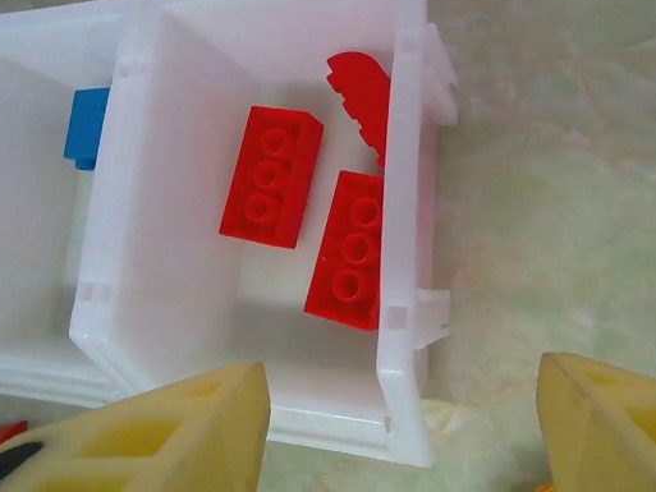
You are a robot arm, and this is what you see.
**Question:** Given that the blue lego near [88, 107] won't move, must the red lego near [267, 197] go left or right to reach it?
A: left
B: right
**Answer:** A

**Question:** in the picture, is the red lego near [267, 197] down or up relative to the blue lego near [88, 107]?
A: down
B: up
**Answer:** A

**Question:** Does the gripper overshoot the red lego near [267, 197] with its fingertips when it advances 10 inches in its pointing direction?
A: No
B: Yes
**Answer:** B

